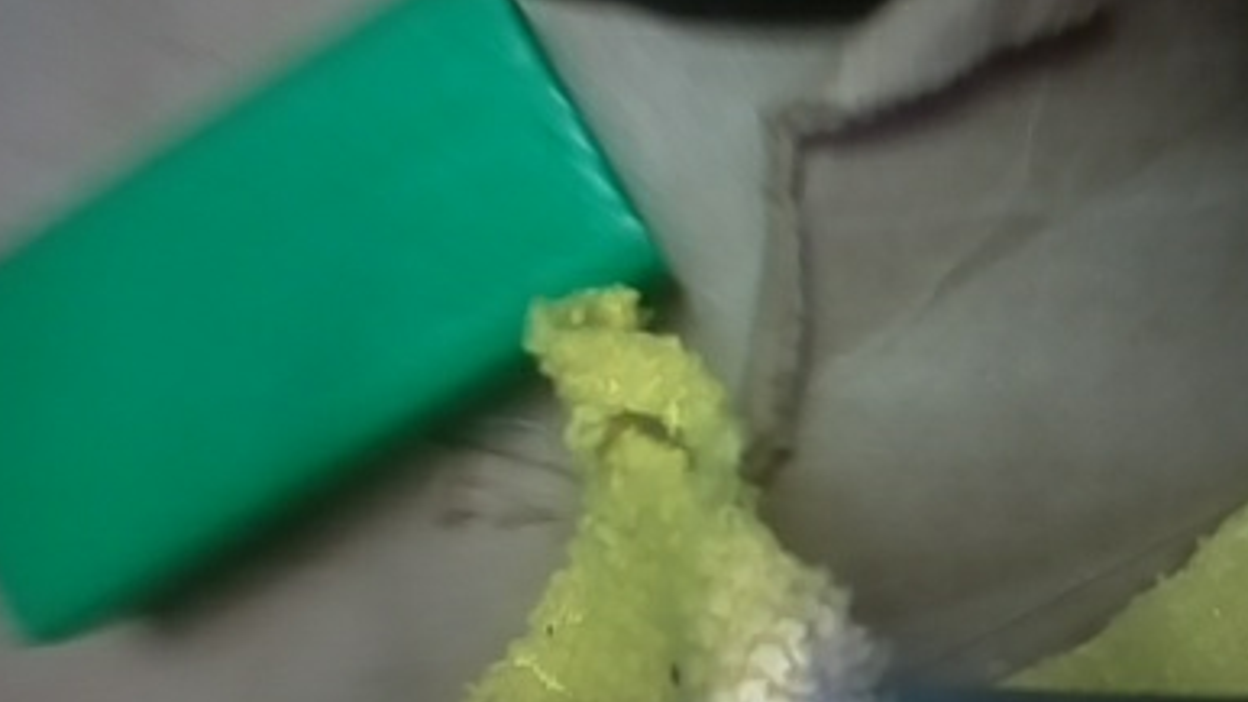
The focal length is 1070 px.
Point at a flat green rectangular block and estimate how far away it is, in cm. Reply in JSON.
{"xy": [260, 380], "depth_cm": 8.2}
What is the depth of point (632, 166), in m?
0.095
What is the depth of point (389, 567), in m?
0.096
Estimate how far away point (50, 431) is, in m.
0.082
